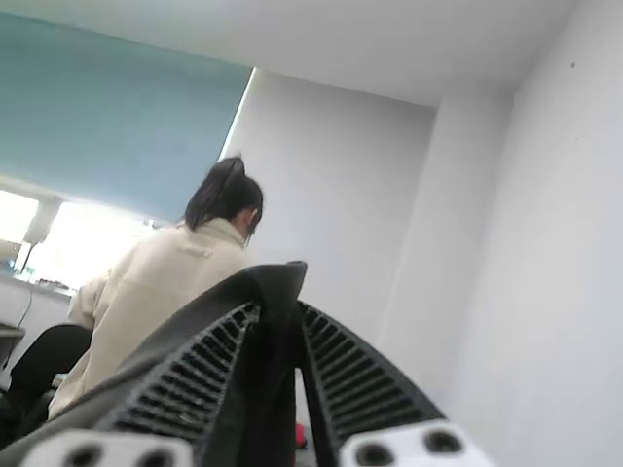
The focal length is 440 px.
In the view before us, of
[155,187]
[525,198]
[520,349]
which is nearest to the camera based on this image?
[520,349]

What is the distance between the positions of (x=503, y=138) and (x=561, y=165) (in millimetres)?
617

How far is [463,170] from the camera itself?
76.65 inches

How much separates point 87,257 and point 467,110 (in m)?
2.017

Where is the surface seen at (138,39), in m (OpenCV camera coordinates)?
(-0.988, -1.115, 2.619)

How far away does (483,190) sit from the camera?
73.94 inches

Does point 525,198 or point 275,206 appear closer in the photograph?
point 525,198

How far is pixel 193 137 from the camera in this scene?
2400 millimetres

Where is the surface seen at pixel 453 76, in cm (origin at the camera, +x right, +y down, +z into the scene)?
(68.2, -70.8, 206.5)

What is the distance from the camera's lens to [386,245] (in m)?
2.071

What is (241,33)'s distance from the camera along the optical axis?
7.518 ft

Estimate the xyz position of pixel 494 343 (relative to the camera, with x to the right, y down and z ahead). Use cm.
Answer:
(61.1, 37.4, 144.1)

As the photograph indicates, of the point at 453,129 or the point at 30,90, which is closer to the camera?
the point at 453,129

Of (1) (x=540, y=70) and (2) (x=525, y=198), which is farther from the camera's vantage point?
(1) (x=540, y=70)

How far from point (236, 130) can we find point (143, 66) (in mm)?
729

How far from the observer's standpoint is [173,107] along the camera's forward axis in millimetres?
2462

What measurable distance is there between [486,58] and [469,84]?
16.8 cm

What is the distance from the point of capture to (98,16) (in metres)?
2.540

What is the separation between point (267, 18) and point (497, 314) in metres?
1.676

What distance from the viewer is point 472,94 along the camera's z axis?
81.28 inches

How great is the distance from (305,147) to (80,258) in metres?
1.296

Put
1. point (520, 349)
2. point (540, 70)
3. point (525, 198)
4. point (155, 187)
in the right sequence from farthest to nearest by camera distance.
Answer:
1. point (155, 187)
2. point (540, 70)
3. point (525, 198)
4. point (520, 349)

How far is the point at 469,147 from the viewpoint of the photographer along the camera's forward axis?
1975 mm
